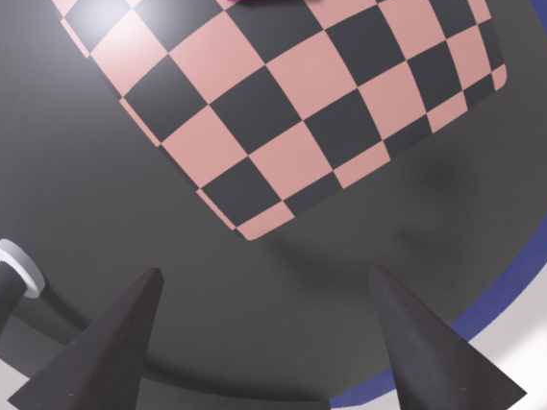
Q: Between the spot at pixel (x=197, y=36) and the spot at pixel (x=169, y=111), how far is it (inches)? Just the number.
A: 1.9
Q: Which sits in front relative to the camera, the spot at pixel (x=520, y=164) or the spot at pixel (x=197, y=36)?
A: spot at pixel (x=197, y=36)
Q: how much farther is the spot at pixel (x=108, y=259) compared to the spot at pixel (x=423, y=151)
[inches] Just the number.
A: 1.5
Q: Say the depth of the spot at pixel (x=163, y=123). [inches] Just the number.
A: 5.3
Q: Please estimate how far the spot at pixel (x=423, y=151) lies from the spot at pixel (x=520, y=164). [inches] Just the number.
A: 6.0
